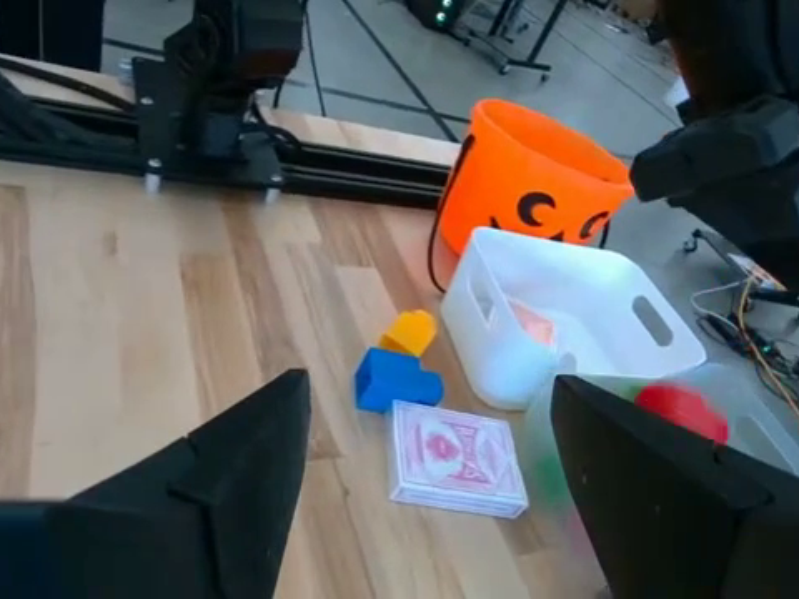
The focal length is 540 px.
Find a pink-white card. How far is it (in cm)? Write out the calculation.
Position in the image: (456, 473)
Edges: (452, 509), (466, 415)
Apparent size = sqrt((466 - 452)**2 + (509 - 415)**2) = 95 px
Physical size ~ 6.6 cm
Distance = focal length * physical size / apparent size = 540 * 6.6 / 95 = 37.5 cm
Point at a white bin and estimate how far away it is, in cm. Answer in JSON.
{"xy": [623, 335], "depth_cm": 52.1}
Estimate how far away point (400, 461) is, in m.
0.339
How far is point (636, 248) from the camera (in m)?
2.965
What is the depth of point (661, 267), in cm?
289.7
